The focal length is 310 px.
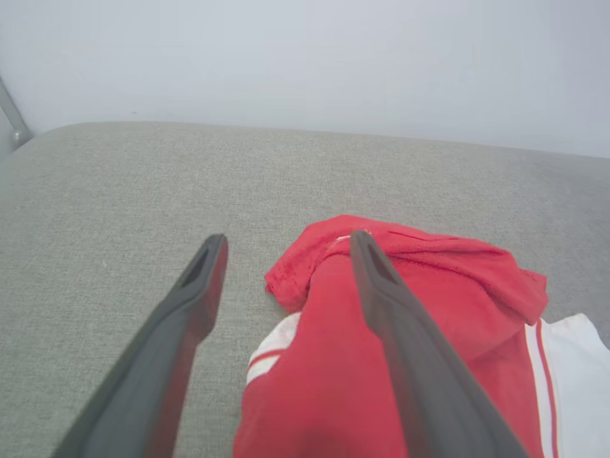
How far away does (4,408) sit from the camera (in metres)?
0.19

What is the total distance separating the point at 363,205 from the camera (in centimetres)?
33.3

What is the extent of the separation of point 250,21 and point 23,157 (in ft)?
1.25

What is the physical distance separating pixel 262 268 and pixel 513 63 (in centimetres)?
59.6

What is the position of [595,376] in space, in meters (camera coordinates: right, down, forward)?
(0.224, 0.114, 0.233)

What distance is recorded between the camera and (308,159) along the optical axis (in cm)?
39.1

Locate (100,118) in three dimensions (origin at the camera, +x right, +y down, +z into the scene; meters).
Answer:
(-0.406, -0.219, 0.601)

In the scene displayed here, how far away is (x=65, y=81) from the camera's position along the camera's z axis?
549 mm

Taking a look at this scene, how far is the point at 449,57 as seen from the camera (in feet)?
1.75

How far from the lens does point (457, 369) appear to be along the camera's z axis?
0.06 m

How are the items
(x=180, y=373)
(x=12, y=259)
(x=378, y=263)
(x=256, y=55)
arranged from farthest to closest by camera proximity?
(x=256, y=55)
(x=12, y=259)
(x=378, y=263)
(x=180, y=373)

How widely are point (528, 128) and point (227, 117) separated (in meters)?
0.62

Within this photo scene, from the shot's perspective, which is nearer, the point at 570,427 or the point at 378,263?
the point at 378,263

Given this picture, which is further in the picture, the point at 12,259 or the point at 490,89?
the point at 490,89

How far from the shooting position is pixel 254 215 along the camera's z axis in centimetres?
31.0

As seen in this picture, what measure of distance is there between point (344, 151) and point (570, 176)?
32.7 centimetres

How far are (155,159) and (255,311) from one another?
0.785 ft

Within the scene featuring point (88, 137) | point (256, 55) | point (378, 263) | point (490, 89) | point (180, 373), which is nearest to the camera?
point (180, 373)

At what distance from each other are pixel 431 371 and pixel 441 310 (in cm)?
16.0

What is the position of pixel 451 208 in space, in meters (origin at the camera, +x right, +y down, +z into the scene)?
(0.162, -0.023, 0.344)

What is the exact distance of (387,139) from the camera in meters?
0.46

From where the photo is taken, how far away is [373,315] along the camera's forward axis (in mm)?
84

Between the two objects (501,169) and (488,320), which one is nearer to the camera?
(488,320)
